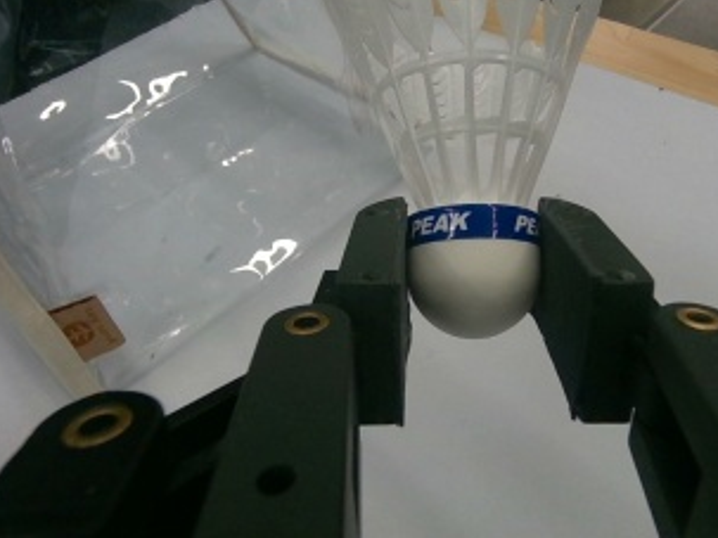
Going from the bottom of the image toward the top, which do you get to later: the white plastic shuttlecock or the small tan tag near (81, 318)?
Options: the small tan tag | the white plastic shuttlecock
the white plastic shuttlecock
From the camera's view, is the claim 'the white plastic shuttlecock is not left of the small tan tag near (81, 318)' mistaken?
Options: yes | no
no
Relative to the small tan tag near (81, 318), is the camera's pointing error a rightward one?
Options: yes | no
yes
If a photographer sorted just the small tan tag near (81, 318) and the white plastic shuttlecock into near and far layers, would the small tan tag near (81, 318) go in the foreground or the background?
Options: the background | the foreground
the background
If this photo were rotated 180 degrees, which would then sit nearer the bottom edge, the white plastic shuttlecock or the small tan tag near (81, 318)?
Options: the white plastic shuttlecock | the small tan tag
the white plastic shuttlecock
Imagine walking toward the camera from a point far beyond both objects along its line of sight. Which would you reach first, the small tan tag near (81, 318) or the white plastic shuttlecock?
Options: the white plastic shuttlecock | the small tan tag
the small tan tag
